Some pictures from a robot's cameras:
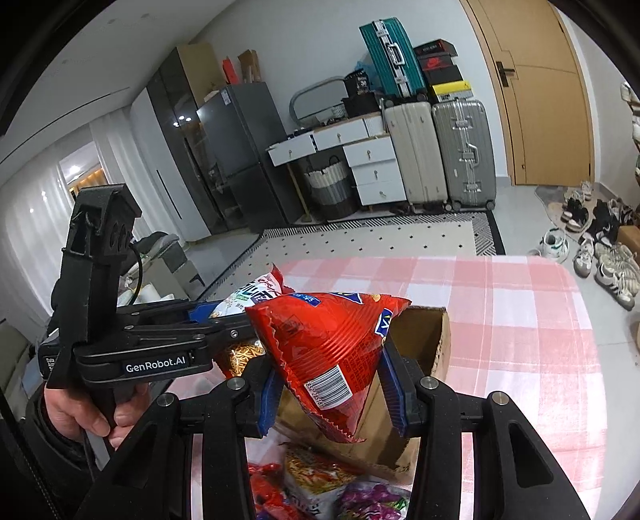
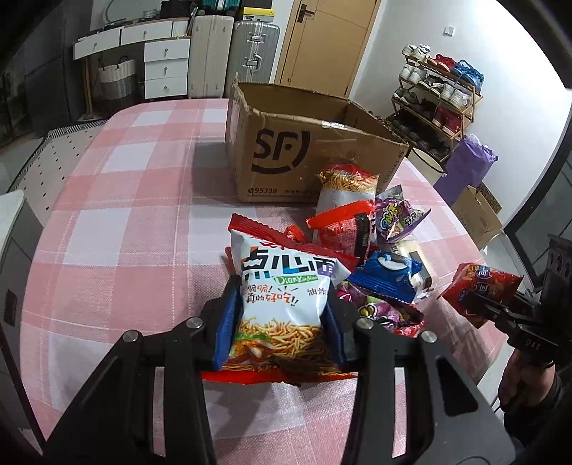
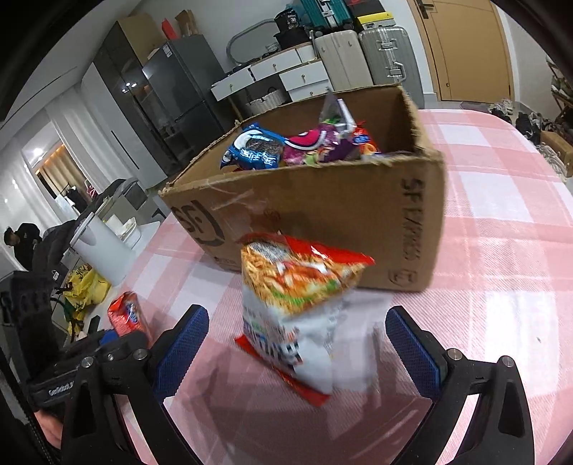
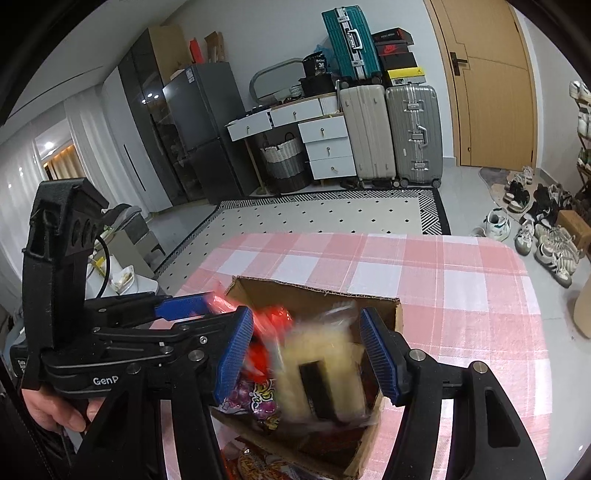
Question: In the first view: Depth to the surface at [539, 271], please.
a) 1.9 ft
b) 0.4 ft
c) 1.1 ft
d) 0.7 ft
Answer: c)

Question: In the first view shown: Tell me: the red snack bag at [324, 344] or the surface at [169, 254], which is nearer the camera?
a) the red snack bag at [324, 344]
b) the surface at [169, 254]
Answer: a)

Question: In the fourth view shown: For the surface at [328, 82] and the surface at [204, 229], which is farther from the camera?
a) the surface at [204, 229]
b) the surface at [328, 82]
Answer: a)

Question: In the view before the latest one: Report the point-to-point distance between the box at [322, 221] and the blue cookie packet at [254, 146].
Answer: 0.4 ft

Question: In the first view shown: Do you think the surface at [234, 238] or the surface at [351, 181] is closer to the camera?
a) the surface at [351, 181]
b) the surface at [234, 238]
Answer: a)

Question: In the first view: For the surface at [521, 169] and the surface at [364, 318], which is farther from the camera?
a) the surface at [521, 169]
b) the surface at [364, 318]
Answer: a)

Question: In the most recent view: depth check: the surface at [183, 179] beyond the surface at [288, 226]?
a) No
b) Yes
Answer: b)

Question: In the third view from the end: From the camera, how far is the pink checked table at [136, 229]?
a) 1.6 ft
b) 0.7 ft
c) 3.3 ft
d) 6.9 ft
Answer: b)

